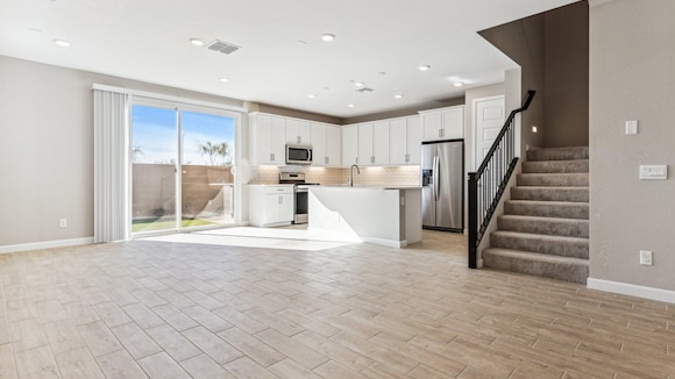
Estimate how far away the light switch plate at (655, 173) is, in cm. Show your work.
Opposite edges: (638, 172), (668, 172)
Actual size ≈ 26.2 cm
Apparent size = 668 - 638 = 30 px
Focal length ≈ 340 px
Depth = focal length * actual size / apparent size = 340 * 26.2 / 30 = 296.9 cm
